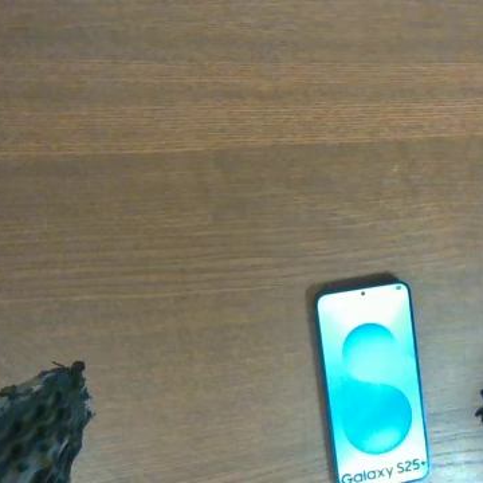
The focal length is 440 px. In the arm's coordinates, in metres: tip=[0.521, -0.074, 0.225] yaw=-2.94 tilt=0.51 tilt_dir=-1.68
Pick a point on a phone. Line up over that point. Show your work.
Phone: pixel (366, 334)
Where the gripper would land: (239, 295)
Error right in the image ≈ 0.095 m
Error up in the image ≈ -0.029 m
Image right, in the arm's axes = (cos(yaw), sin(yaw)) = (cos(-2.94), sin(-2.94)) = (-0.980, -0.200)
Image up, in the arm's axes = (-sin(yaw), cos(yaw)) = (0.200, -0.980)
Move = error right · image right + error up · image up = 0.095 · (-0.980, -0.200) + (-0.029) · (0.200, -0.980) = (-0.099, 0.009) m
New position = tip + move = (0.521, -0.074) + (-0.099, 0.009) = (0.422, -0.065) m
Distance to move = √((-0.099)² + 0.009²) = 0.099 m
Already lined up (within 0.02 m)? 0.099 ≥ 0.02, so no
